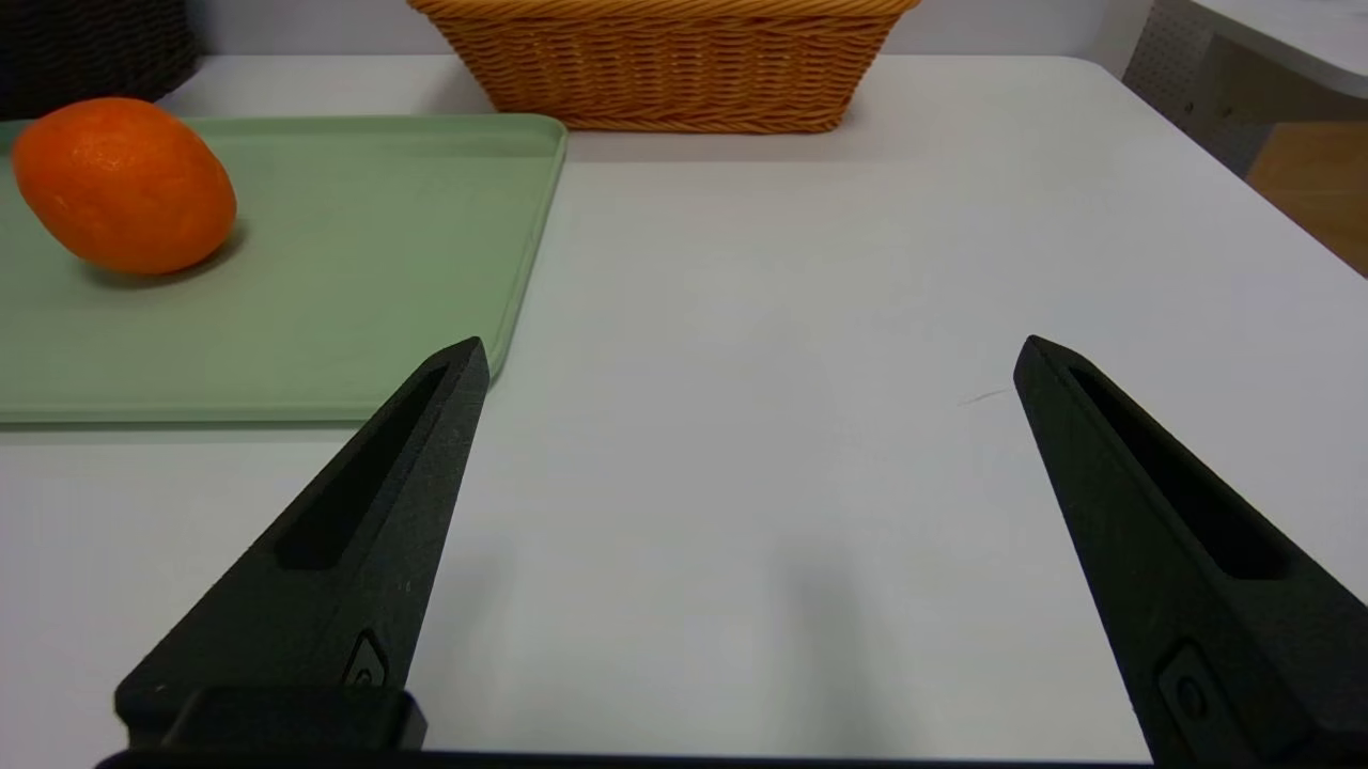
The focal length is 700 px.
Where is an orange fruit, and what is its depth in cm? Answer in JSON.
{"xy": [125, 188], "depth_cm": 28.8}
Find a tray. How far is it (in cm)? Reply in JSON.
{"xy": [368, 270], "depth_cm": 33.1}
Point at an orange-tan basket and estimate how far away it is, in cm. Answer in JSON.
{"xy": [620, 65], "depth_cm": 41.1}
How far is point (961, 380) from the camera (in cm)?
27.7
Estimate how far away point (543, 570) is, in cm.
21.3
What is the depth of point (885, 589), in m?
0.209
